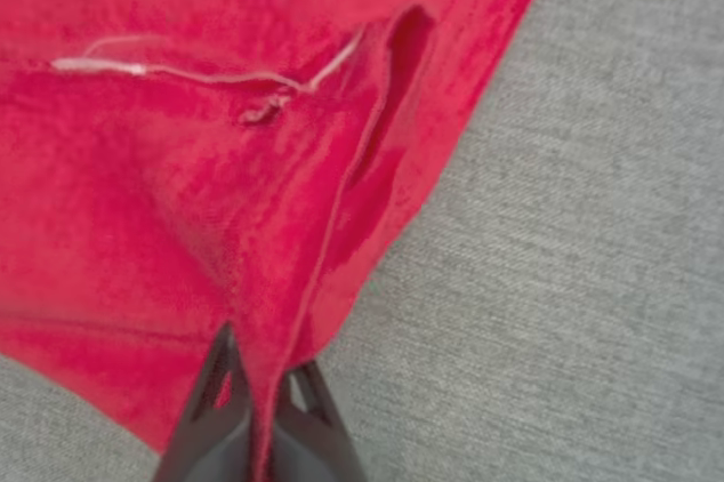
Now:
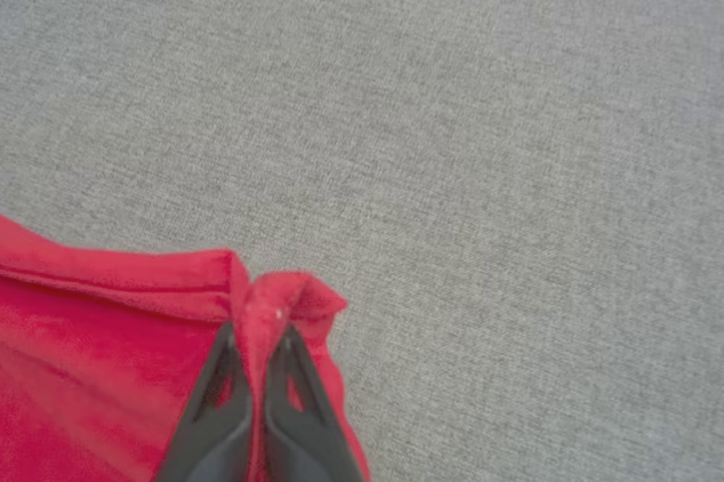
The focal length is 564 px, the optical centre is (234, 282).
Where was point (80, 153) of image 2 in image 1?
out of view
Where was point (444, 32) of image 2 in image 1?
out of view
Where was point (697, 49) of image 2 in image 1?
out of view
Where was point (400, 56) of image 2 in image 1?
out of view
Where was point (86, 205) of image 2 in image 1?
out of view
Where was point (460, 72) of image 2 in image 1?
out of view
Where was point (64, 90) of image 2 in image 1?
out of view
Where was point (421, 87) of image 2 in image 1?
out of view
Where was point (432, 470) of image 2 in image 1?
out of view
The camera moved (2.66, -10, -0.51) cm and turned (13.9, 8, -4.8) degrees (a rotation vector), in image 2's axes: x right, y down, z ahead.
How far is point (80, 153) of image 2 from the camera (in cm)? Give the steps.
Same point in image 1: out of view, so can't triangulate
Depth ≈ 20.4 cm
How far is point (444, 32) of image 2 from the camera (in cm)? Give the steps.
Same point in image 1: out of view, so can't triangulate
Depth ≈ 22.6 cm
